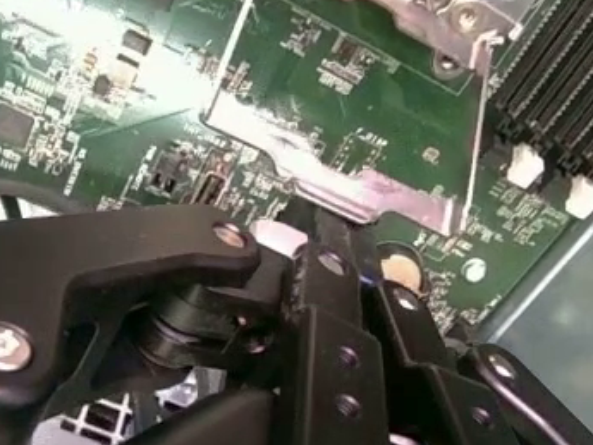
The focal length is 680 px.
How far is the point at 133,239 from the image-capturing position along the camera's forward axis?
0.10 meters

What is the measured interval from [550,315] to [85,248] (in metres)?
0.16

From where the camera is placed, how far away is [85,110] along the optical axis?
0.639 ft

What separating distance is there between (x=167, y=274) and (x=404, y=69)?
0.12 m

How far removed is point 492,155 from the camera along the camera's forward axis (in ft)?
0.60

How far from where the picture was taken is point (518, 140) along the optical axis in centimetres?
19.1

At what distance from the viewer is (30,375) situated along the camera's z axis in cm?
6.6

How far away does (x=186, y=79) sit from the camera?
191mm

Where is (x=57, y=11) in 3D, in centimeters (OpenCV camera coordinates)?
(-6.3, -5.6, 18.1)

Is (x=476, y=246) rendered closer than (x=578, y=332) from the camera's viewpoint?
No

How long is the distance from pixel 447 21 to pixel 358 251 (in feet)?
0.24

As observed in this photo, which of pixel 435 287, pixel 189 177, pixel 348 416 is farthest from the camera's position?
pixel 435 287

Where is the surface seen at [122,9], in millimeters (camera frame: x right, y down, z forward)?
(-46, -56, 181)

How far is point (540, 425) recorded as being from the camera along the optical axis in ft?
0.35

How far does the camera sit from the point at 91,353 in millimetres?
96

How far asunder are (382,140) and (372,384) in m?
0.12

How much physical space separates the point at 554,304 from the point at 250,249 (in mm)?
132

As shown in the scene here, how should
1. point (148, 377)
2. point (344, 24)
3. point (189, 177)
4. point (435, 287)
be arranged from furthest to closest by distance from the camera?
point (435, 287), point (189, 177), point (344, 24), point (148, 377)

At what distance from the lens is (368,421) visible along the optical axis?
81mm

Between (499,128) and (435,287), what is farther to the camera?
(435,287)

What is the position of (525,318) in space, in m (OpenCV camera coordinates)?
(0.074, 0.031, 0.220)

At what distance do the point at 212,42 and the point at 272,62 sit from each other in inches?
0.68

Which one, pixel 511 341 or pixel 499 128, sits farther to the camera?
pixel 511 341
